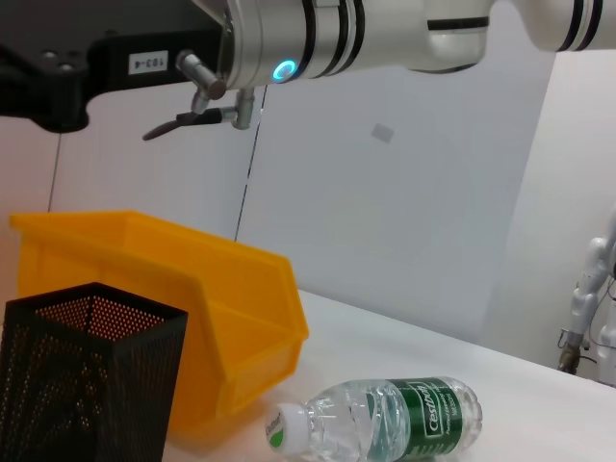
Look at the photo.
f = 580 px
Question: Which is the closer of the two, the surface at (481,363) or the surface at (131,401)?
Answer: Closer: the surface at (131,401)

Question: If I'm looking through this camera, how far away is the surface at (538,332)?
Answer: 2.592 m or so.

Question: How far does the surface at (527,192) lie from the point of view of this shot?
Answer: The camera is 2.565 m from the surface at (527,192).

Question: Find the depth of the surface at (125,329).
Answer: It's 0.371 m away.

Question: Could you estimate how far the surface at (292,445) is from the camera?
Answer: Around 0.393 m.

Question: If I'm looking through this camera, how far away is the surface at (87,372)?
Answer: It's 0.299 m away.

